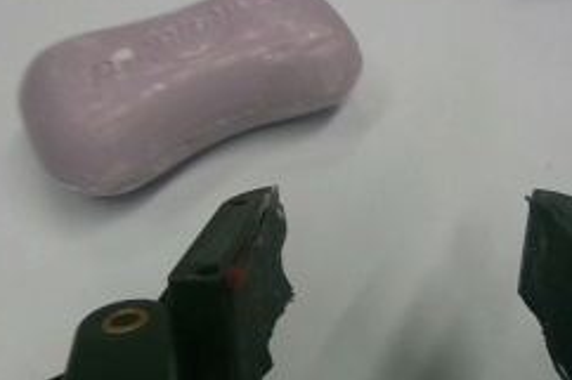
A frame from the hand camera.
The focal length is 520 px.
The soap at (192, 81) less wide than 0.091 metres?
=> Yes.
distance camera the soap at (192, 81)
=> 13.3 centimetres.
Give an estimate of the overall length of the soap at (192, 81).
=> 9.0 centimetres.
